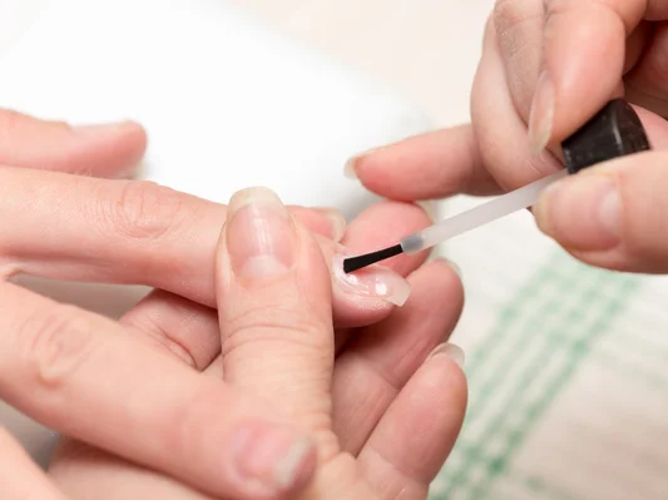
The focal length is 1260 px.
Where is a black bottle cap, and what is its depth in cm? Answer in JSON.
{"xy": [605, 137], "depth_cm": 21.4}
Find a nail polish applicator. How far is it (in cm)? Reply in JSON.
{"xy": [577, 157], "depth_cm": 21.7}
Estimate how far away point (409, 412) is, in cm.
26.0
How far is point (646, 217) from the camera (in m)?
0.203
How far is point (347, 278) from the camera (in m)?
0.249
